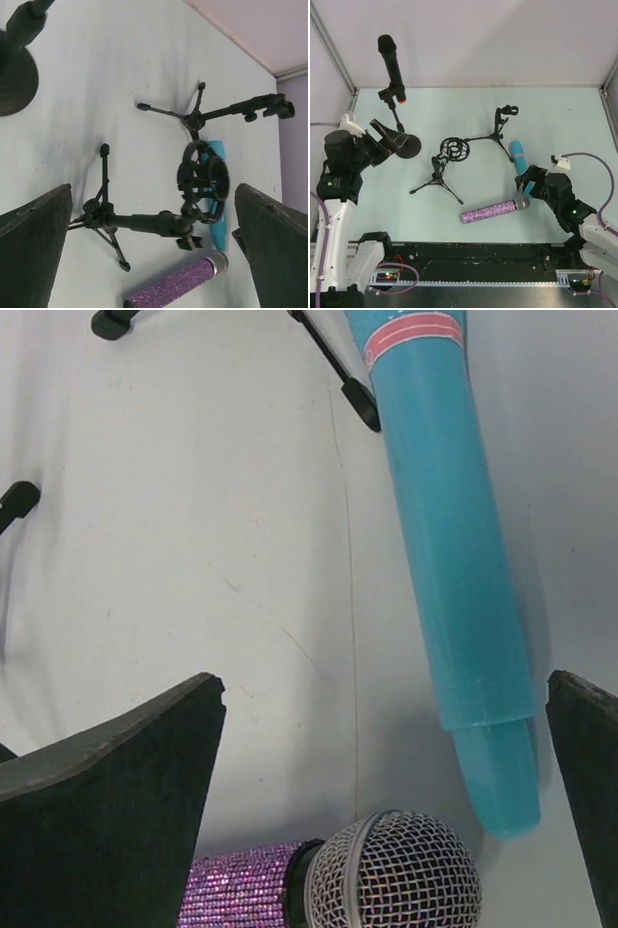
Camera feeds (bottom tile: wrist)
Q: Would the gripper have to move left or right to meet the blue microphone at pixel (454, 567)?
A: right
Q: Along the approach axis only, how far from the fingertips to the blue microphone at pixel (454, 567) in m?
A: 0.046 m
